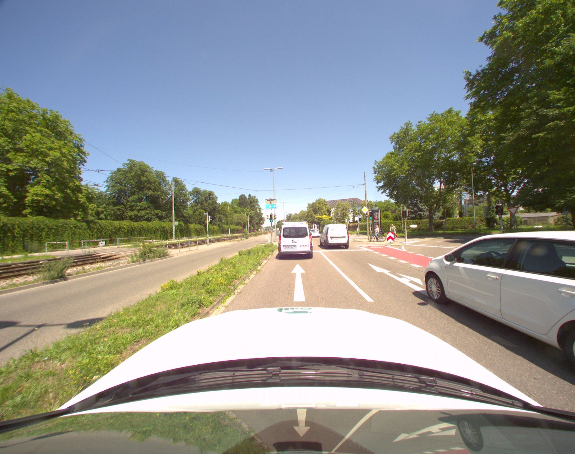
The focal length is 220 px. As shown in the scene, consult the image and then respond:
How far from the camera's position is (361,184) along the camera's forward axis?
36571 mm

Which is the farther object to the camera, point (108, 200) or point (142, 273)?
point (108, 200)

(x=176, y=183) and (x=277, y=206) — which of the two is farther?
(x=176, y=183)

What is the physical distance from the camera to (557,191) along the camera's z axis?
42.5 ft

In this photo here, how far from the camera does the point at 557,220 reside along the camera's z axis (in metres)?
46.3

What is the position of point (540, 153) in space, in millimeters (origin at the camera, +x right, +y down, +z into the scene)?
(14721, -4186, 12698)

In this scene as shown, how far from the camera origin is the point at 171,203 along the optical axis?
42.5 metres

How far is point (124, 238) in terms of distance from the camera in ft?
91.0

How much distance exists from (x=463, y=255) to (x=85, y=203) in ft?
101

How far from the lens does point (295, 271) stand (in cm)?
775

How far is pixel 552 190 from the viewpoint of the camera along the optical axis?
13.4m

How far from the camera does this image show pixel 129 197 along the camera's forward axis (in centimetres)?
4260

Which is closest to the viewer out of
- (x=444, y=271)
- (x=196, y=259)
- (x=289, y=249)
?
(x=444, y=271)

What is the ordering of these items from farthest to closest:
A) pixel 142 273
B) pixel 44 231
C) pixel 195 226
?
pixel 195 226, pixel 44 231, pixel 142 273

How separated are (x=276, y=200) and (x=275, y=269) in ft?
51.9

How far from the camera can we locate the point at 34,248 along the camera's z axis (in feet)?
59.0

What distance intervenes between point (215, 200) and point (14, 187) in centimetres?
4423

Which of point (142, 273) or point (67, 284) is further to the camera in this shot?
point (142, 273)

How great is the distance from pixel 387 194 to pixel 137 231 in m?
43.0

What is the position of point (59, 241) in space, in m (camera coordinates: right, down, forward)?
(-21.45, 1.43, 19.89)

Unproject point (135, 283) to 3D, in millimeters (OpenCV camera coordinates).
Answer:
(-4751, 1745, 6552)

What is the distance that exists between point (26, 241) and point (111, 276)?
17845mm

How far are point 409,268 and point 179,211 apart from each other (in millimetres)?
42026
